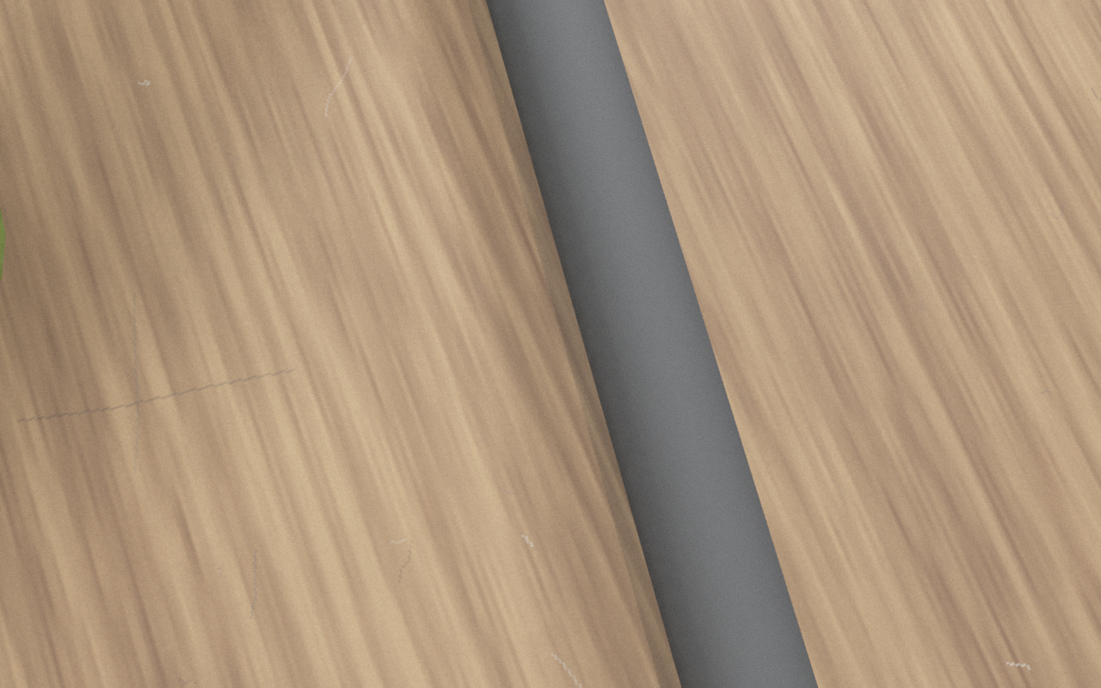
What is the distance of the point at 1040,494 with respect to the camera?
26.4 centimetres

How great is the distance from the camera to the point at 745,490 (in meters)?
0.241

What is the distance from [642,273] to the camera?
249 millimetres

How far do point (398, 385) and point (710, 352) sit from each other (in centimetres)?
6.6

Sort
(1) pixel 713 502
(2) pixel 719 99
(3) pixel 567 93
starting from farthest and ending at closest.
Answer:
(2) pixel 719 99 > (3) pixel 567 93 > (1) pixel 713 502

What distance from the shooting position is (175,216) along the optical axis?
278 mm

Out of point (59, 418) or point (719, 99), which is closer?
point (59, 418)

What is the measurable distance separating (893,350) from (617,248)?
6.7cm

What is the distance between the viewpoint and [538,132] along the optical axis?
10.33 inches

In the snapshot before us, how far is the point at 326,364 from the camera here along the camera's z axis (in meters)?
0.269

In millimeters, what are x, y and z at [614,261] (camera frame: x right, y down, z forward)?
(13, -16, 250)

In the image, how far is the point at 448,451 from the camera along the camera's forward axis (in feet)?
0.868

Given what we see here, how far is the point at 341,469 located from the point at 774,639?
0.094m

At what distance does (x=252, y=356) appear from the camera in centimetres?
27.0

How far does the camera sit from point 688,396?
0.795ft

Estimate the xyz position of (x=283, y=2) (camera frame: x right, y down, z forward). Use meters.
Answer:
(-0.061, -0.079, 0.292)

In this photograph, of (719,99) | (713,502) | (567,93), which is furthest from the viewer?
(719,99)

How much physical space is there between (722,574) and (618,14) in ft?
0.437

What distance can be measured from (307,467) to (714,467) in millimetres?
85

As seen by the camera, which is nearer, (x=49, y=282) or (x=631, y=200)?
(x=631, y=200)

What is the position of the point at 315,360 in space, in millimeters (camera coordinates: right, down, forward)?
(-50, 4, 269)

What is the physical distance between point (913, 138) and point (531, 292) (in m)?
0.093

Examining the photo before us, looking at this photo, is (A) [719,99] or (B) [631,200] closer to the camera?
(B) [631,200]
